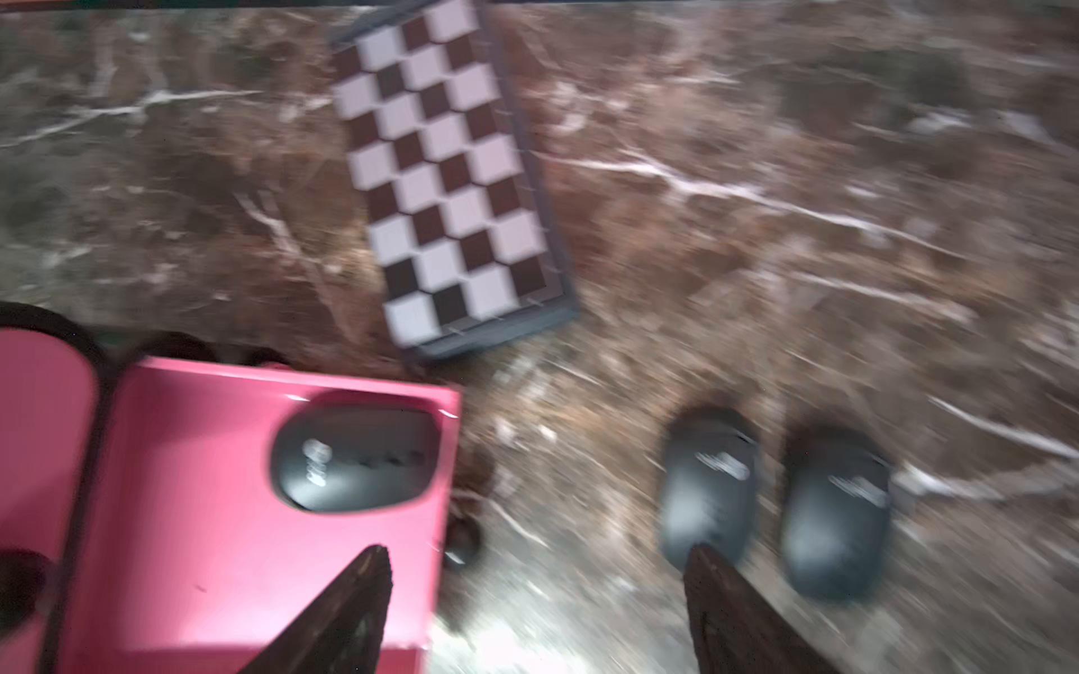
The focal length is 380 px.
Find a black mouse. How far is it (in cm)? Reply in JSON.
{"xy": [710, 445], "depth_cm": 22.4}
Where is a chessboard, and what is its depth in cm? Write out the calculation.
Pixel: (466, 249)
Edges: (363, 194), (530, 153)
Size in pixels = √((530 - 363)² + (194 - 153)²) = 172 px
Actual size ≈ 11.9 cm
Distance from the camera = focal length · actual size / size in pixels = 380 · 11.9 / 172 = 26.3 cm
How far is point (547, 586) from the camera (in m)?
0.253
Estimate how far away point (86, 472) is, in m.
0.167
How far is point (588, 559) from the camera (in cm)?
25.2
